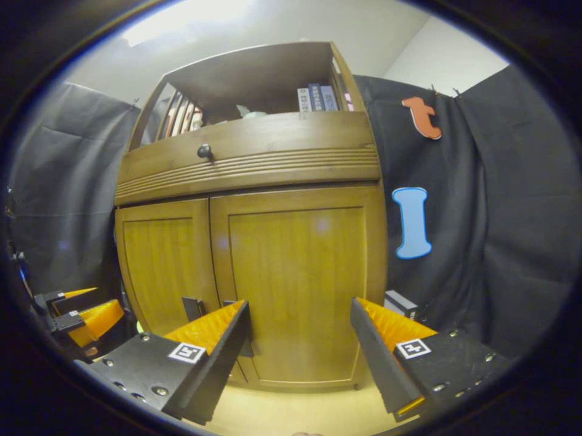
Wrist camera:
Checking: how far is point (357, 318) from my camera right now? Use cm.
~12.8 cm
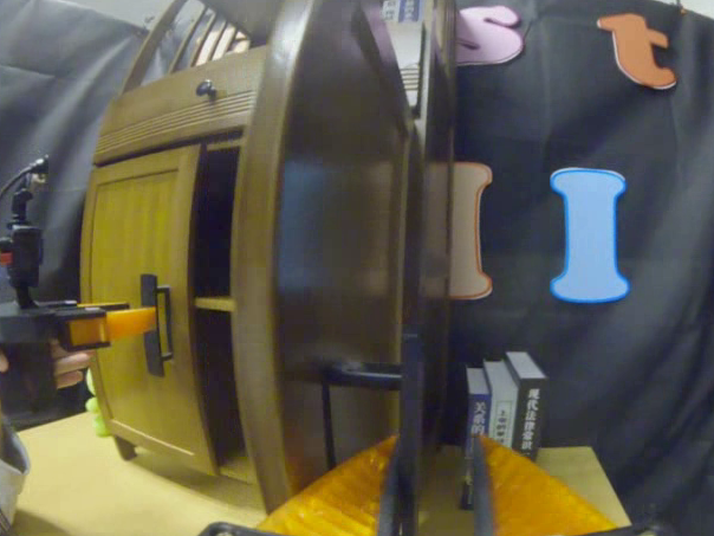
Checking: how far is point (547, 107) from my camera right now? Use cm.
~67.2 cm
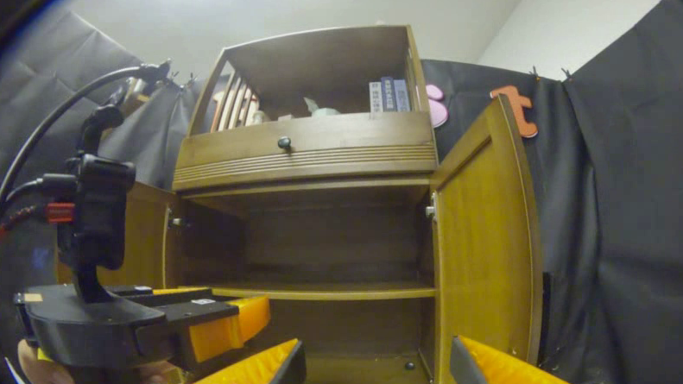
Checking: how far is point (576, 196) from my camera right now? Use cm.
~78.6 cm
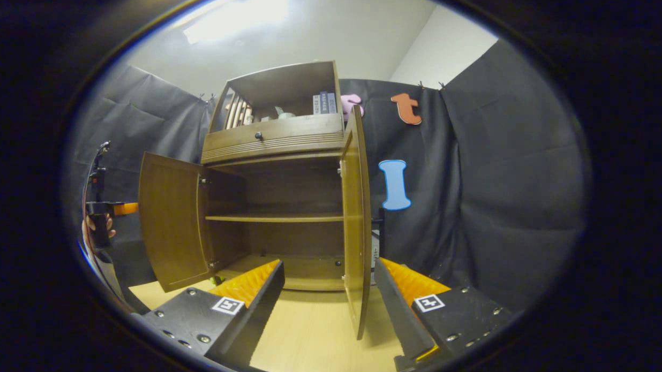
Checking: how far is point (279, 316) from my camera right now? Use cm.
~37.9 cm
